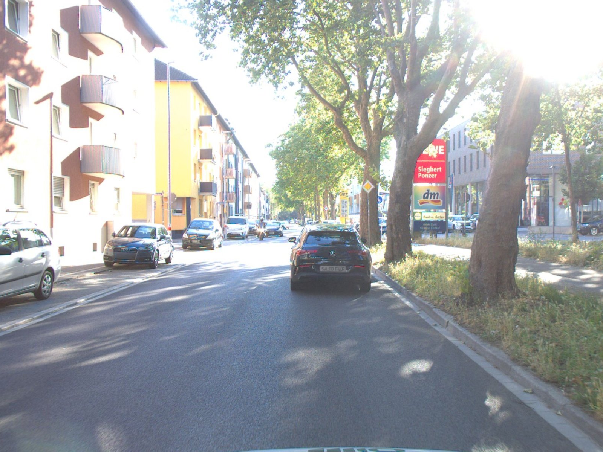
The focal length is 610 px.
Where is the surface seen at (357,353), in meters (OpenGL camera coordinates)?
(0.64, -1.39, -6.92)

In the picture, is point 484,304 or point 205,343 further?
point 484,304

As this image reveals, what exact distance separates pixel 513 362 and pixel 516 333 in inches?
29.2

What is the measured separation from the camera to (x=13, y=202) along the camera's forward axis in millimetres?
20155

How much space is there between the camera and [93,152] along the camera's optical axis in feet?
83.3

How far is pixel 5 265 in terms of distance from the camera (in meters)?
10.9

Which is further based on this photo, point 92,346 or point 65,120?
point 65,120

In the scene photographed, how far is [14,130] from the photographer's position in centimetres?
1961

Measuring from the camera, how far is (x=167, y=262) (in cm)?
2314

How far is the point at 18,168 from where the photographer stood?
783 inches

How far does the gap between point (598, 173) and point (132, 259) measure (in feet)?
138

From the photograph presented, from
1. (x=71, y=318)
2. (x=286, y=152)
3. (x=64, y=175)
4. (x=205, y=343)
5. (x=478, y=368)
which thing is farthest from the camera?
(x=286, y=152)

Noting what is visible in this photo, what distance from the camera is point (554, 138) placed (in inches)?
1450

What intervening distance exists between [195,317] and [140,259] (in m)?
11.0

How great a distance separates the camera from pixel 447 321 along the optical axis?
9.03 m

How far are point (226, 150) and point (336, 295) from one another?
204ft

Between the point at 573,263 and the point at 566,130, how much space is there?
18104 mm

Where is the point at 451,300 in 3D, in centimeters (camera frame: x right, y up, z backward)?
(244, -115, -985)

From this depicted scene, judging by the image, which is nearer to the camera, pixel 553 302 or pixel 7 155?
pixel 553 302

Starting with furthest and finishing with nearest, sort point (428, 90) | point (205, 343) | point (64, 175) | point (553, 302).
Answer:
point (64, 175) → point (428, 90) → point (553, 302) → point (205, 343)

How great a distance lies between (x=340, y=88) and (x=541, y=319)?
21806 millimetres

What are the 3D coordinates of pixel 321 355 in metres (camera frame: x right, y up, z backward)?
(0.23, -1.40, -6.92)

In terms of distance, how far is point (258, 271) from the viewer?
1817 cm
